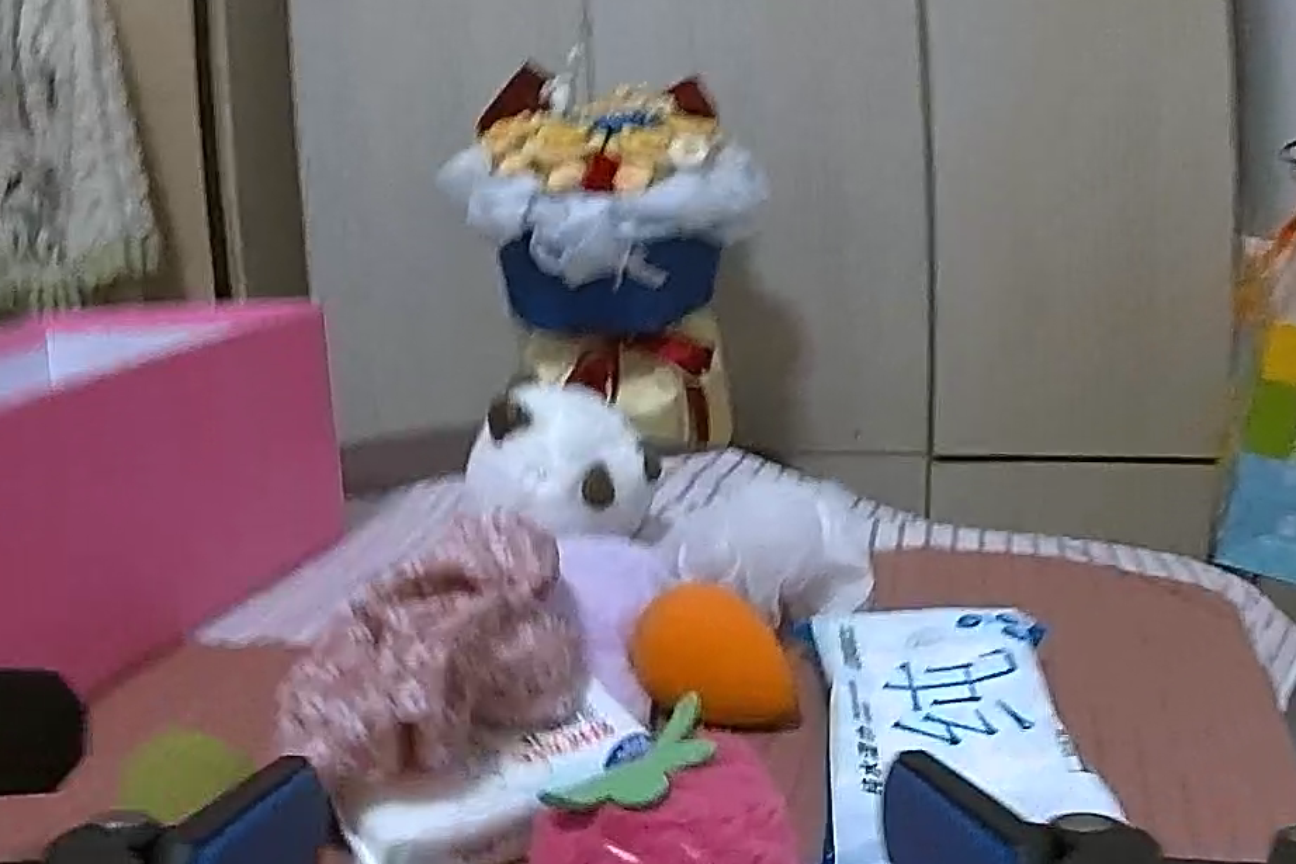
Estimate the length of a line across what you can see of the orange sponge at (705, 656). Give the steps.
True span ≈ 4.8 cm
Edges: (629, 656), (790, 656)
Span in pixels = 790 − 629 = 161 px
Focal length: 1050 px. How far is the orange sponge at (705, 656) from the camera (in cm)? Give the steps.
Depth = focal length × true span ÷ span in pixels = 1050 × 4.8 ÷ 161 = 31.3 cm
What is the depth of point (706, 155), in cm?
83.7
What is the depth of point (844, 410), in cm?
111.1
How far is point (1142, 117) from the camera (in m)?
0.933
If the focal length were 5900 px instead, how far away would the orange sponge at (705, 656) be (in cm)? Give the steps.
Depth = focal length × true span ÷ span in pixels = 5900 × 4.8 ÷ 161 = 175.9 cm
